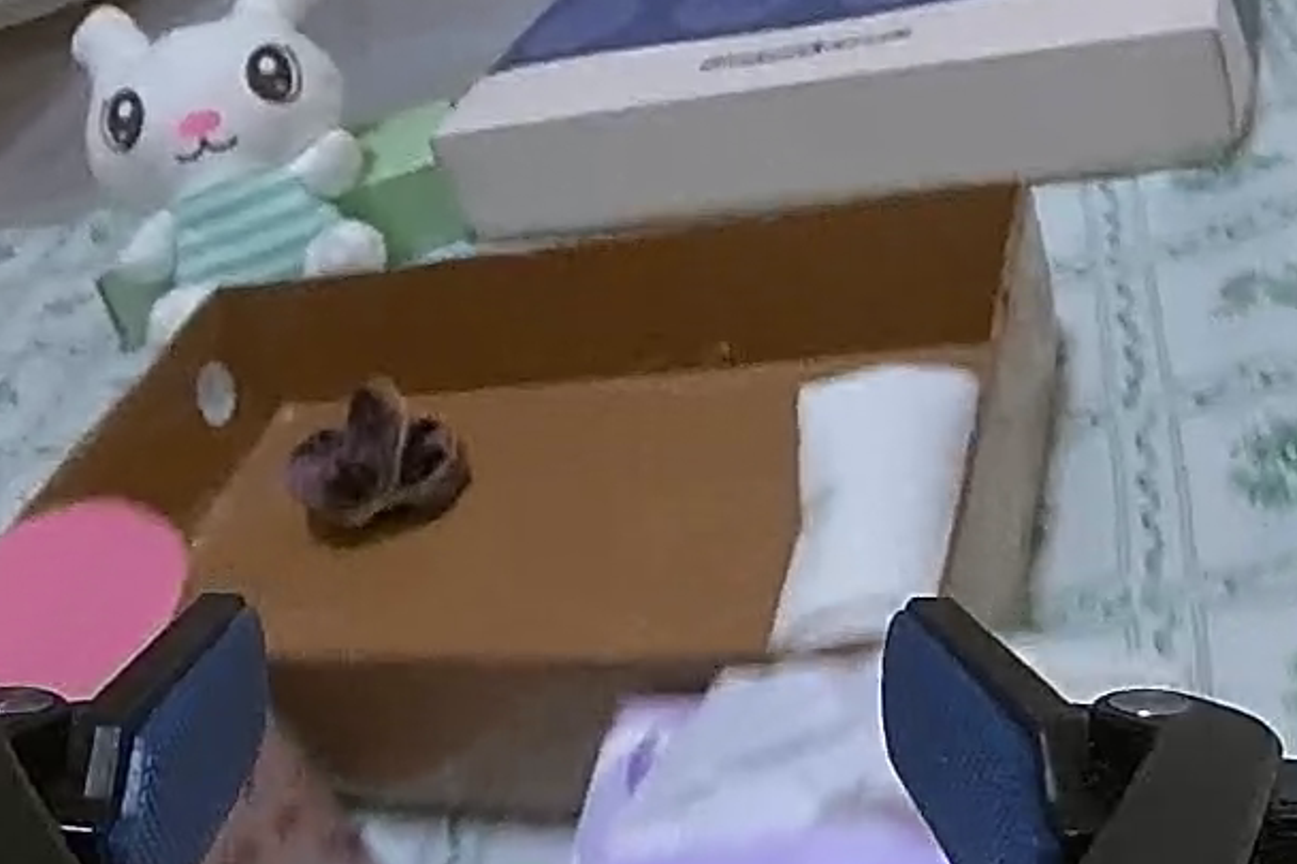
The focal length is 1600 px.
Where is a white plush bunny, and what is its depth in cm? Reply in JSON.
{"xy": [218, 139], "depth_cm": 70.8}
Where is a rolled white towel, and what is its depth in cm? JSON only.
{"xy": [879, 481], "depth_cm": 46.3}
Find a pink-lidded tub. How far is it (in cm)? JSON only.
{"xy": [37, 609], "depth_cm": 36.2}
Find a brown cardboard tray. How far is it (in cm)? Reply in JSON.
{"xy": [517, 609], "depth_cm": 51.2}
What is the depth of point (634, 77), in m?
0.712
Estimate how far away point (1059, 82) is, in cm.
59.8
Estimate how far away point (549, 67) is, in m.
0.755
